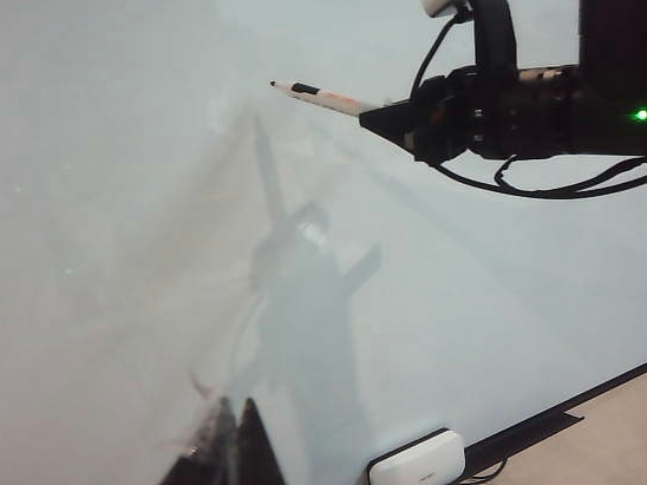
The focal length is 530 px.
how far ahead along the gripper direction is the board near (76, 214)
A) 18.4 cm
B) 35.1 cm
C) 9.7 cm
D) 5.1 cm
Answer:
B)
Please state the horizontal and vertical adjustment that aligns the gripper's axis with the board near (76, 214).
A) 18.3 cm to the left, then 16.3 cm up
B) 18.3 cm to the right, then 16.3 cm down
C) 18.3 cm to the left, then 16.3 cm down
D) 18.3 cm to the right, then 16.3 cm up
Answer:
C)
